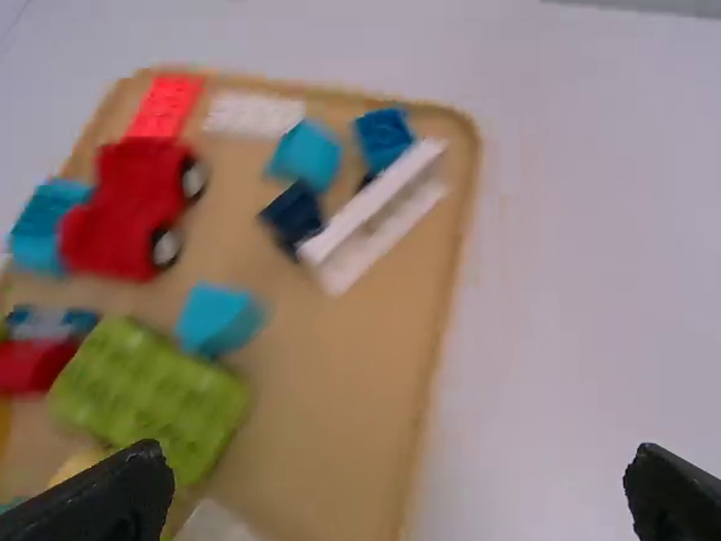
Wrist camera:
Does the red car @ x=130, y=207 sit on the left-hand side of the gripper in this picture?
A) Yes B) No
A
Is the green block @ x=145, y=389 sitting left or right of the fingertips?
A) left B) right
A
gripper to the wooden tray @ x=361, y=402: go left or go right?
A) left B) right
A
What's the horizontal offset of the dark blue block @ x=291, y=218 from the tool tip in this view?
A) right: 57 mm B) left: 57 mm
B
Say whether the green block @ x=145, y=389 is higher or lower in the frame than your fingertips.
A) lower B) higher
B
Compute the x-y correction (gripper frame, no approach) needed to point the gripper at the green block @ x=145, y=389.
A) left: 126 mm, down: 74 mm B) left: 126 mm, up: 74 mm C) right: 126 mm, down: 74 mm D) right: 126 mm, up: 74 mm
A
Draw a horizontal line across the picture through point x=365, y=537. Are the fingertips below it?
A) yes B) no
B
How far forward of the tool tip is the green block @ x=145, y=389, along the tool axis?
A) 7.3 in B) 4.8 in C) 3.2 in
B
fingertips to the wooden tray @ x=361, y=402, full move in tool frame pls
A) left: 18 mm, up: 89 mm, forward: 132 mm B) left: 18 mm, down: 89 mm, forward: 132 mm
B
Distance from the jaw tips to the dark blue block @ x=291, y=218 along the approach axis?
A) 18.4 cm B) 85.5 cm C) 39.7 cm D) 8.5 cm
A
